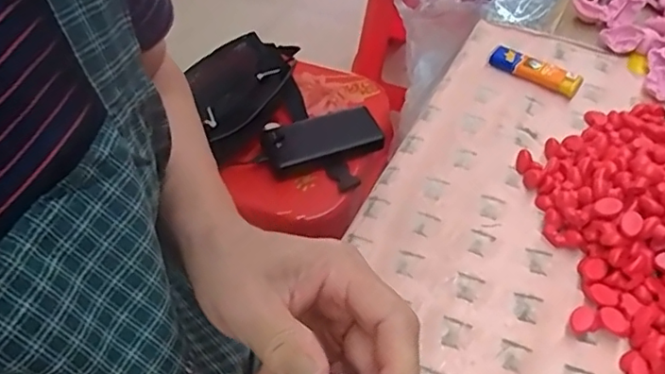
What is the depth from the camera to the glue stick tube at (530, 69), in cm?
49.9
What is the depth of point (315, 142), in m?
0.749
